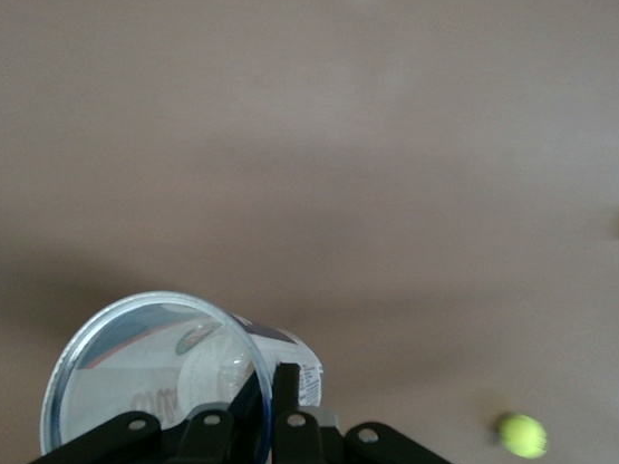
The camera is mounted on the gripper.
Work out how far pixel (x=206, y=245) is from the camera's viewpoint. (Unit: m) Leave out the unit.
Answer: 0.425
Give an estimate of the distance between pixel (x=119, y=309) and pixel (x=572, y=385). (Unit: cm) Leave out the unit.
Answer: 96.5
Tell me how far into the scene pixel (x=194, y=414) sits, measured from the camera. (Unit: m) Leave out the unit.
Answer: 0.121
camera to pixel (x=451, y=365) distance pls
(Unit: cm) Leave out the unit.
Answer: 65.9
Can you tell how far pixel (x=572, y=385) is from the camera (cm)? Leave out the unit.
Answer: 86.6
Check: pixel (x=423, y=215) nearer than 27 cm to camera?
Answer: nope
